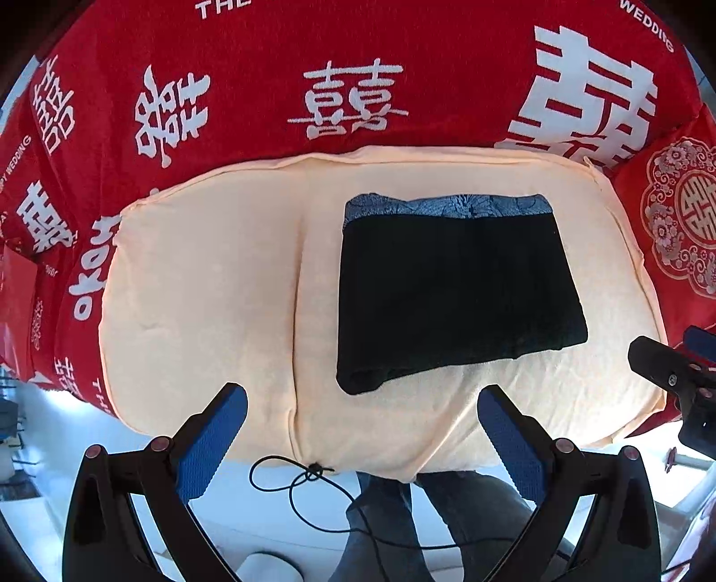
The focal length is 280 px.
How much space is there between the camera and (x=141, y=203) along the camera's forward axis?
46.8 centimetres

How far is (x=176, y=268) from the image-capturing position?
405mm

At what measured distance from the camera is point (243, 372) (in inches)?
13.72

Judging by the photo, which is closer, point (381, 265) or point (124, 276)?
point (381, 265)

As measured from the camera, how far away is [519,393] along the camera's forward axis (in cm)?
29.5

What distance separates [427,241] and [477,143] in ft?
0.943

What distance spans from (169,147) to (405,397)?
0.589 m

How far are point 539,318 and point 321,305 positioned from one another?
0.270 m

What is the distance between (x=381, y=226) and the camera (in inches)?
11.30

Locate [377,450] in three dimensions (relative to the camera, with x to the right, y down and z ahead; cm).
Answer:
(2.2, 18.7, 32.0)

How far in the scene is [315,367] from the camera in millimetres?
345

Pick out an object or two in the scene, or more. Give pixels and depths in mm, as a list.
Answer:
- folded pants (457, 287): 264 mm

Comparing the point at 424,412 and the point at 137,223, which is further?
the point at 137,223

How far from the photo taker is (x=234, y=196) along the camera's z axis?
435 millimetres

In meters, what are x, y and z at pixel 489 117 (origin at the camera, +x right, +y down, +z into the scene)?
(0.211, -0.305, 0.334)

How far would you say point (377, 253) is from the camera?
0.918ft

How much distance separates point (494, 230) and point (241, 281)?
0.352 metres
